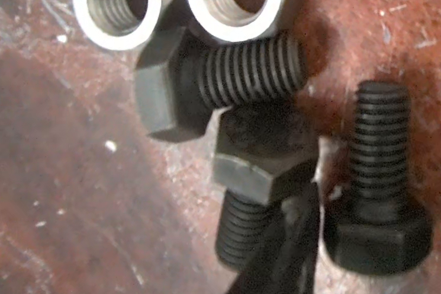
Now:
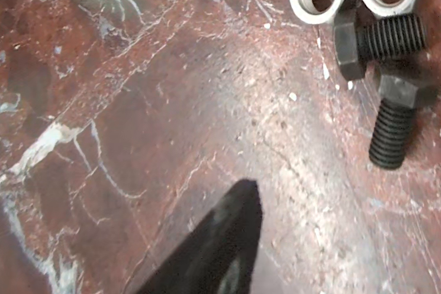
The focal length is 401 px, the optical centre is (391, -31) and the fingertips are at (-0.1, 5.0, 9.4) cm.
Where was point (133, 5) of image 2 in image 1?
out of view
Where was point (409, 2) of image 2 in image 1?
[269, 19]
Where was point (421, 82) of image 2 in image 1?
[282, 161]
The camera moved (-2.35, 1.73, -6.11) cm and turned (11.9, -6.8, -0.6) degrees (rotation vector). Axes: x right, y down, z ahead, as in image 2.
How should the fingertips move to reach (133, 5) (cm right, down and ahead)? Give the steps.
In image 1: out of view, so can't triangulate
Depth ≈ 19.5 cm
Right of the camera ≈ -12.6 cm
Down from the camera ≈ 1.6 cm
From the fingertips = (right, down, depth) - fingertips = (-12.6, 1.6, 19.5) - (-0.1, 5.0, 9.4) = (-12.5, -3.4, 10.1) cm
Would the fingertips close on that exact spot? no
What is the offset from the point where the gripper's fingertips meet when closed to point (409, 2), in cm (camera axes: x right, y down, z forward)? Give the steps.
In image 1: (269, 19)
Lens distortion: small
Without the rotation = (269, 19) rotated by (-11.9, 6.8, 0.6) degrees = (314, 103)
Parallax in y = 103 - 2 = 101 px
Pixels from centre = 103 - (-31) = 134 px
Depth = (focal length * move down - pixels from centre * move ahead) / parallax = (401 * 1.73 - 134 * (-6.11)) / 101 = (693.73 - (-818.74)) / 101 = 1512.47 / 101 = 15.0 cm
Right of the camera = (x - centre x) * depth / focal length = (409 - 391) * 15.0 / 401 = 0.7 cm
Down from the camera = (y - centre y) * depth / focal length = (2 - (-31)) * 15.0 / 401 = 1.2 cm
From the fingertips = (right, down, depth) - fingertips = (0.7, 1.2, 15.0) - (-0.1, 5.0, 9.4) = (0.8, -3.8, 5.6) cm
Would the fingertips close on that exact spot? no
